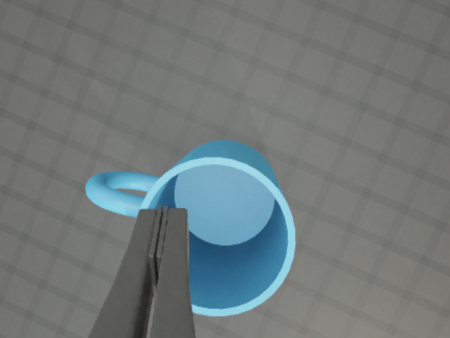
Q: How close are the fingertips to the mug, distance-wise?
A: Close to 109 millimeters.
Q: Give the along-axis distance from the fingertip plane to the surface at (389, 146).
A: The surface at (389, 146): 96 millimeters.
